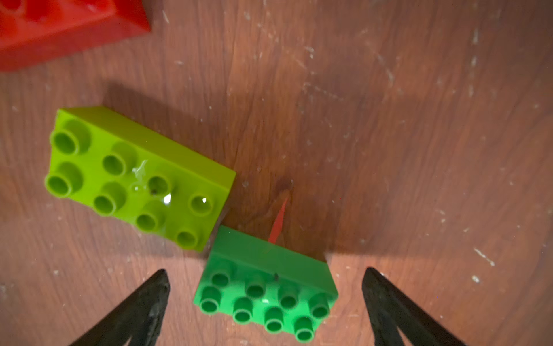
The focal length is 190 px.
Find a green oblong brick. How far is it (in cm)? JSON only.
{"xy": [266, 293], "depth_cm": 8.8}
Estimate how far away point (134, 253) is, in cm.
10.4
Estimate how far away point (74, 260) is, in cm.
10.5
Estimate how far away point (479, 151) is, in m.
0.094
